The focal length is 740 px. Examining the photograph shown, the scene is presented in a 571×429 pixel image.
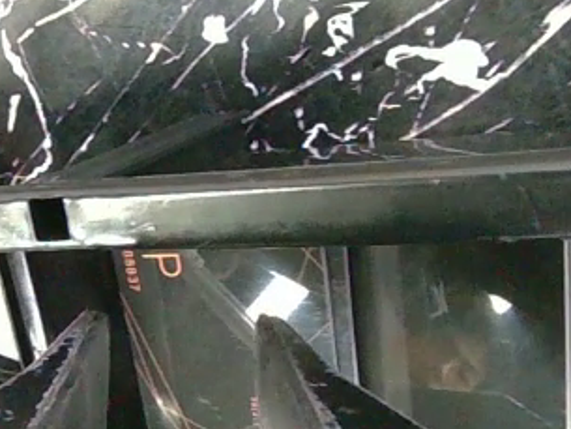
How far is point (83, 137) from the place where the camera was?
0.194 metres

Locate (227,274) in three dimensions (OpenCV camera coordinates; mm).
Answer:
(-14, 14, 175)

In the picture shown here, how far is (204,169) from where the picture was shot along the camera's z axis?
6.13 inches

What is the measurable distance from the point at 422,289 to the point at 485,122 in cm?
3.8

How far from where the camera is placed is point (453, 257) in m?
0.157

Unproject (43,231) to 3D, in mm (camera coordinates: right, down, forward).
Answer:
(-37, 3, 110)

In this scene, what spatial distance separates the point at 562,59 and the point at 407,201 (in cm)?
8.1

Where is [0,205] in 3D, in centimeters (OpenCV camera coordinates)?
(-4.5, -0.2, 11.1)

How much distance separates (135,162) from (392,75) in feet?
0.219

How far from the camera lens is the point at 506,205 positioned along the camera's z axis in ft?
0.296

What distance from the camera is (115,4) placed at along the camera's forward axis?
18.1 centimetres

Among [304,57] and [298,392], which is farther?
[304,57]

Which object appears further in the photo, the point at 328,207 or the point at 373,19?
the point at 373,19

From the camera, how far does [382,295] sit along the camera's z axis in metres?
0.165

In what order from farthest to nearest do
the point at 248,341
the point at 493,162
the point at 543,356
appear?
the point at 248,341
the point at 543,356
the point at 493,162

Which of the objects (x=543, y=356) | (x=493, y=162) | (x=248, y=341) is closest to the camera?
(x=493, y=162)

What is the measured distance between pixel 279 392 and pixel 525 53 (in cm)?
9.0

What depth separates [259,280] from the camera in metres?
0.173

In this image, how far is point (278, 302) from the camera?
174 mm

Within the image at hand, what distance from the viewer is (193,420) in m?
0.191

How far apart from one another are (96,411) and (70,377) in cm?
1.8

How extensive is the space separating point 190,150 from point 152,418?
0.275ft
